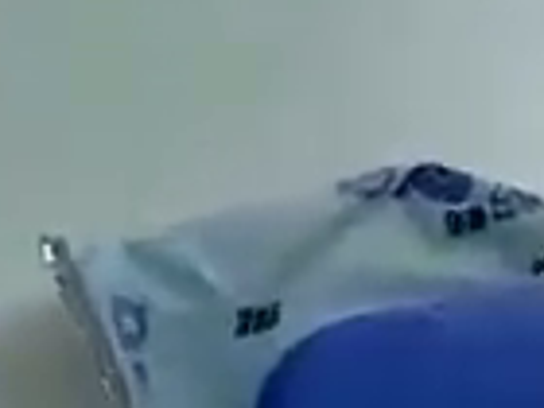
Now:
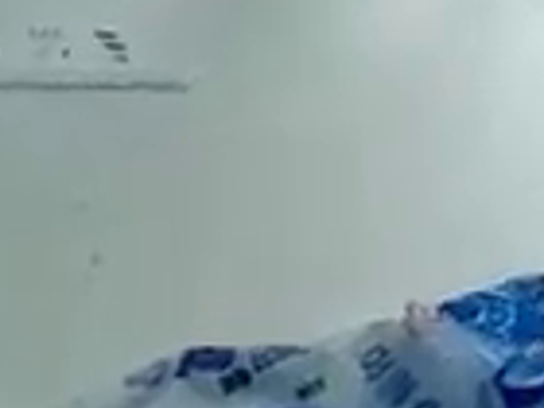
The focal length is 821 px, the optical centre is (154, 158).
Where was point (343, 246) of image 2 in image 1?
out of view
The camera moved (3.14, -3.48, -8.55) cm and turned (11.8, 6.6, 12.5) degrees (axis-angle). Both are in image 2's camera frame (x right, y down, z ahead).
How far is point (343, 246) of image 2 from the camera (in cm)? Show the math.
In image 1: out of view, so can't triangulate
Depth: about 39.9 cm
